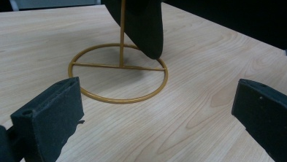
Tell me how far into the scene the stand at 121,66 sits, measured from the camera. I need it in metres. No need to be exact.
0.26 m
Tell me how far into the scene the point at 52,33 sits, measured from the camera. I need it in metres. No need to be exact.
0.33 m
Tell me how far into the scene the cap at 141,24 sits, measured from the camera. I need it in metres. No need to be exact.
0.19 m
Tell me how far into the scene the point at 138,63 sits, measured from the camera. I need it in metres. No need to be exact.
0.28 m
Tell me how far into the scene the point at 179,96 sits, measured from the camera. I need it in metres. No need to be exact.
0.23 m
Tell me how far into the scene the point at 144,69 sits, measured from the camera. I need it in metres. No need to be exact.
0.27 m
